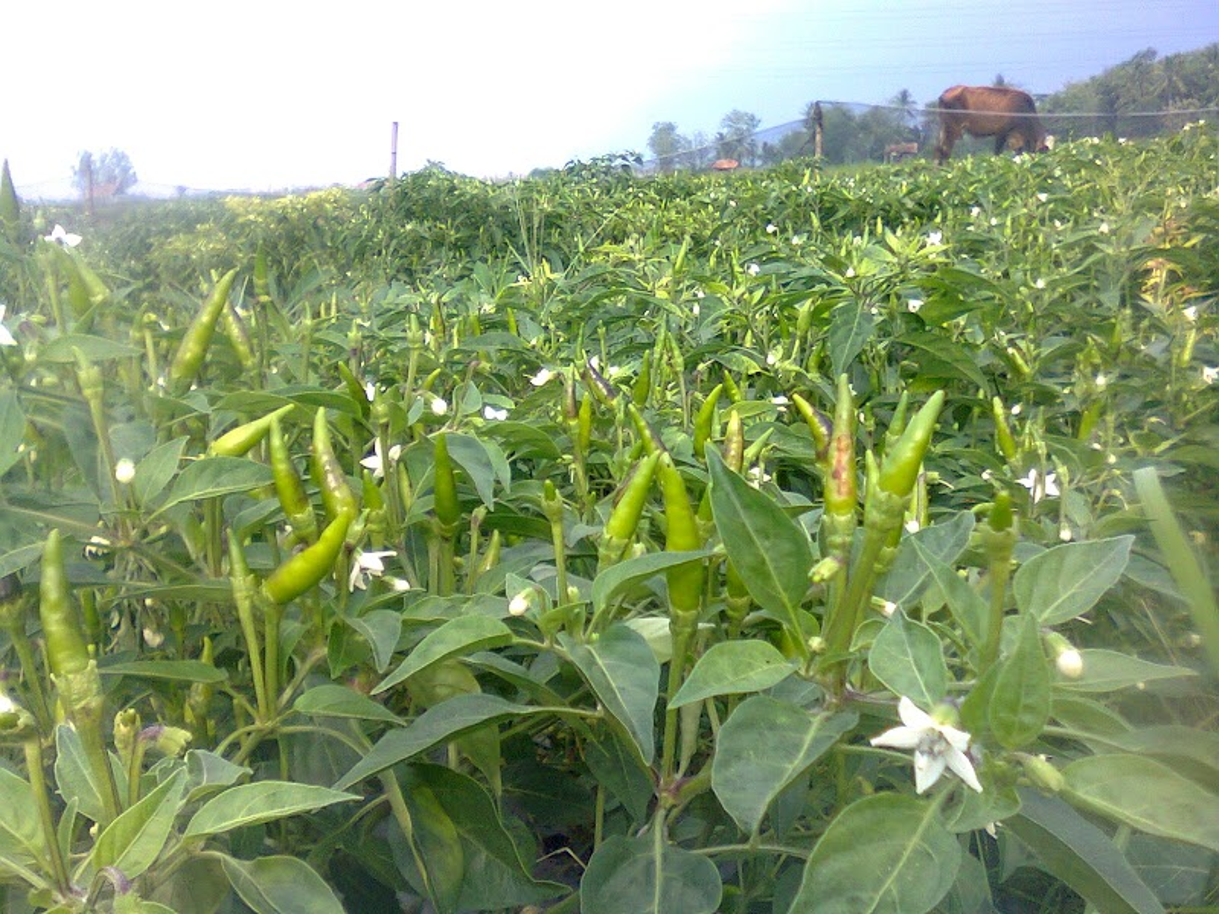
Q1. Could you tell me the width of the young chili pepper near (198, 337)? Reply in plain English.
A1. 0.009 m or so.

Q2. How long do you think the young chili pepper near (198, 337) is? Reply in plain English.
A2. That's around 0.045 m.

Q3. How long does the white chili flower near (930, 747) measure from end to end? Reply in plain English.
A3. Around 0.024 m long.

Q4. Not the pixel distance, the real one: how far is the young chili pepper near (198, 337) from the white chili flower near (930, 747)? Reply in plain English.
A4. Estimated: 0.284 m.

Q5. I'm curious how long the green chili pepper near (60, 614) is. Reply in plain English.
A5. Around 0.032 m long.

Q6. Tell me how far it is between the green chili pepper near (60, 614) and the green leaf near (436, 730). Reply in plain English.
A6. The distance is about 0.096 m.

